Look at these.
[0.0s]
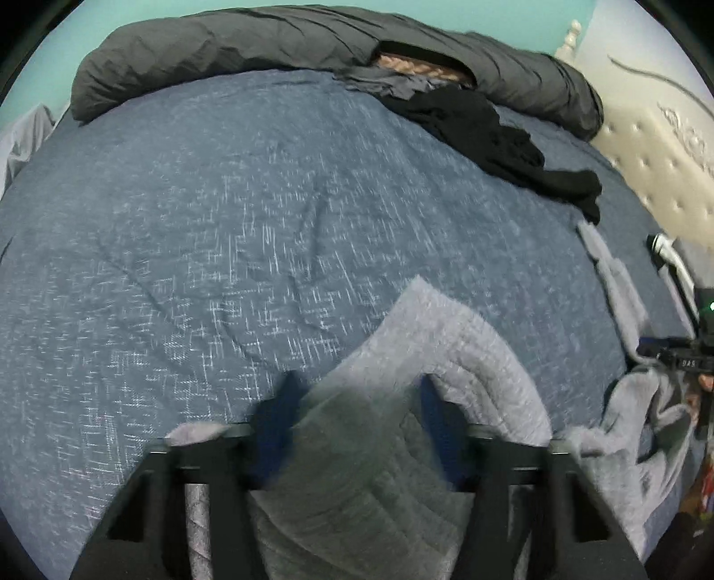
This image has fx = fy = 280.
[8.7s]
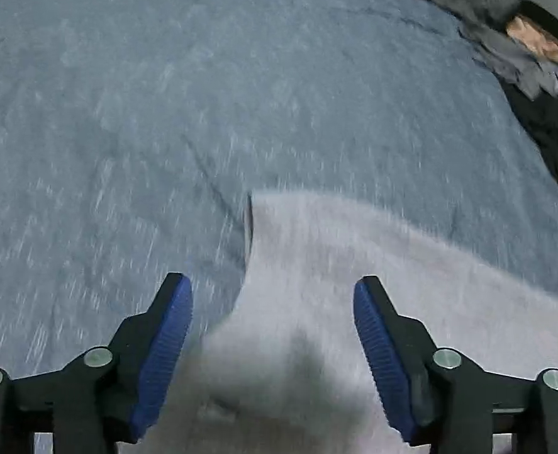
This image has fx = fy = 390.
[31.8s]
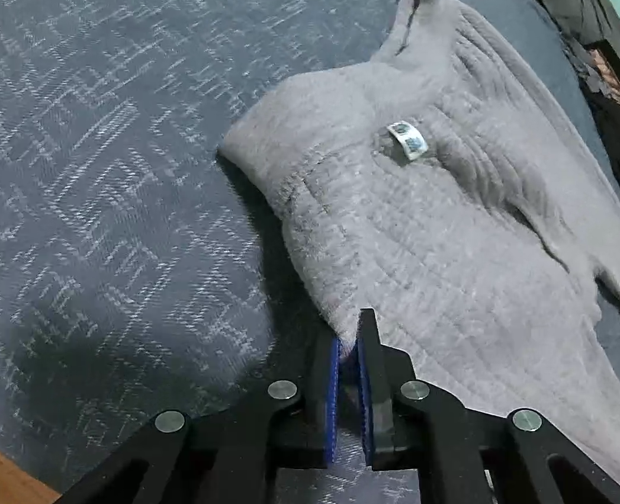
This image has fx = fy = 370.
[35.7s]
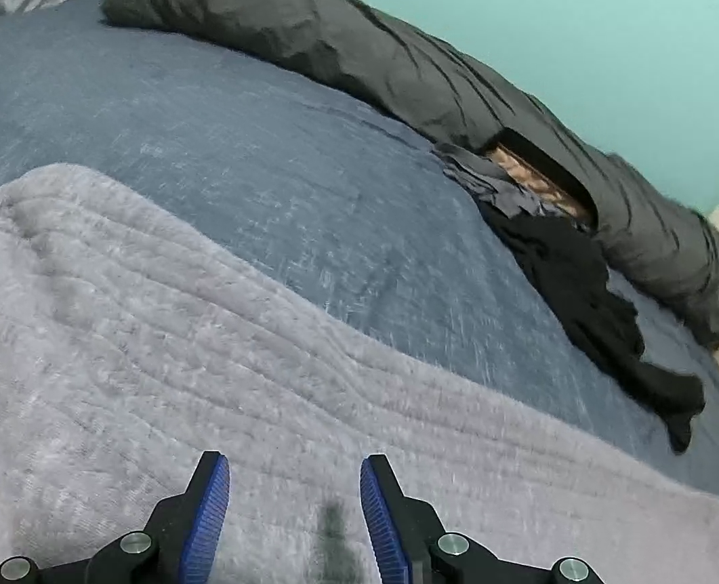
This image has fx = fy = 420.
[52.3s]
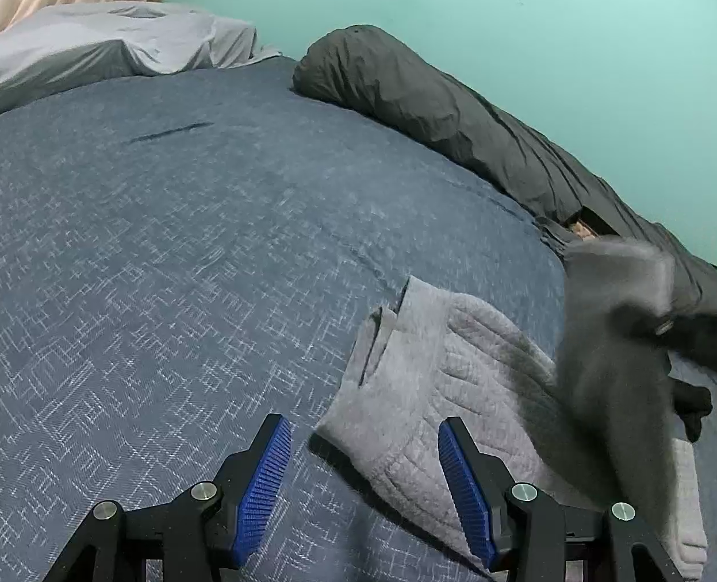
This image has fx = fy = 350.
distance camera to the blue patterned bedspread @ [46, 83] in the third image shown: 10.8 cm
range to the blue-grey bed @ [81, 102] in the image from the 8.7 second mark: 32.2 cm
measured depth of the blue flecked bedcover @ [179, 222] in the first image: 20.5 cm
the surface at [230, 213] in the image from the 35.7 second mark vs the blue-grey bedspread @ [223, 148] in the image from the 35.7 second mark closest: the surface at [230, 213] in the image from the 35.7 second mark
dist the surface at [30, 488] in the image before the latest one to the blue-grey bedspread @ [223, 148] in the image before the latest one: 34.8 cm
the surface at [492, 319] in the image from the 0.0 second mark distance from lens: 21.4 cm
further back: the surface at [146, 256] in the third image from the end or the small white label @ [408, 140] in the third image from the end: the small white label @ [408, 140] in the third image from the end
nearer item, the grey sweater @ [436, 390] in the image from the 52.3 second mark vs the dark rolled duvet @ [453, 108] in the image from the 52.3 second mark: the grey sweater
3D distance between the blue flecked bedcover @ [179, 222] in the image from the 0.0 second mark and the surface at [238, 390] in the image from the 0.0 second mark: 16.5 cm
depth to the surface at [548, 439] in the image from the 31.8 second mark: 5.6 cm
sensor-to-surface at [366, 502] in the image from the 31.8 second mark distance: 14.3 cm
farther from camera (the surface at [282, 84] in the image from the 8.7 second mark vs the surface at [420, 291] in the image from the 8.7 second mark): the surface at [282, 84] in the image from the 8.7 second mark
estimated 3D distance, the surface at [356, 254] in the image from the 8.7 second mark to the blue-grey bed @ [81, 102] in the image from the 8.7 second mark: 28.9 cm
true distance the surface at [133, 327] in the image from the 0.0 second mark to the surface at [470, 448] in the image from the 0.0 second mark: 21.9 cm
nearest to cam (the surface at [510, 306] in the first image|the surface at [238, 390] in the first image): the surface at [238, 390] in the first image
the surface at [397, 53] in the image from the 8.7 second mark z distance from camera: 48.8 cm
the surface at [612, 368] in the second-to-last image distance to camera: 44.7 cm
